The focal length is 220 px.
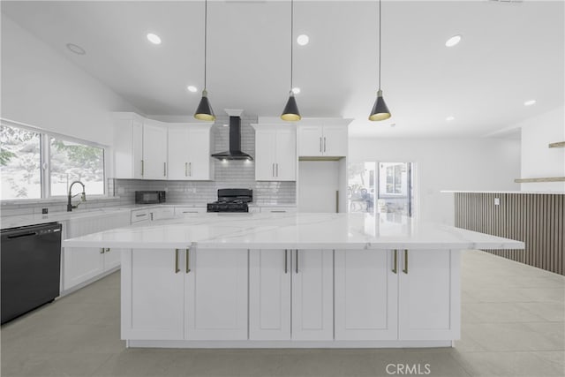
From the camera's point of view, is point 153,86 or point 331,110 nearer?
point 153,86

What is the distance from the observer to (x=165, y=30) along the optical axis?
7.68 ft

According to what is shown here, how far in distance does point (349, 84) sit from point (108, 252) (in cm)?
403

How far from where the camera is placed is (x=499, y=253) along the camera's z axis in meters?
3.87

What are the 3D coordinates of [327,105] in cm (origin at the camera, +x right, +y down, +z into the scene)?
(80, -149, 404)

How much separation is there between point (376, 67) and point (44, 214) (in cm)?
431

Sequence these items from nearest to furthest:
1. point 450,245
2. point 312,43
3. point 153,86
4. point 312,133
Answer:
1. point 450,245
2. point 312,43
3. point 153,86
4. point 312,133

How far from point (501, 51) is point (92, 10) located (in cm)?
442

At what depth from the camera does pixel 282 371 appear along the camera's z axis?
144 cm

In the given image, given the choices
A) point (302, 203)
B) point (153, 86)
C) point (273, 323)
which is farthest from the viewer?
point (302, 203)

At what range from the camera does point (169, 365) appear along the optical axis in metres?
1.48

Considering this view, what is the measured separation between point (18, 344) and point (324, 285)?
2.33m

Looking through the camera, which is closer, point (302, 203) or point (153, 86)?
point (153, 86)

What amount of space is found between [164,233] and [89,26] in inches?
96.7

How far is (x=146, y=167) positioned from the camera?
3918 mm

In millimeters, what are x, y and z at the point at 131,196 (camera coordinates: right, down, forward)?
(-2754, 145, 4082)

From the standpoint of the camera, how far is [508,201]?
12.0ft

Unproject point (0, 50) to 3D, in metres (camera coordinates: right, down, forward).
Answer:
(-2.65, -1.29, 2.11)

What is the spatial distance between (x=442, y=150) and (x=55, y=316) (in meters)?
8.11

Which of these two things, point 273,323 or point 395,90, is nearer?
point 273,323

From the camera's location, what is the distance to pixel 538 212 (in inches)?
128

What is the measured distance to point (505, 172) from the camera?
6.25 metres

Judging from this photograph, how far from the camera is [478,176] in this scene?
627 cm
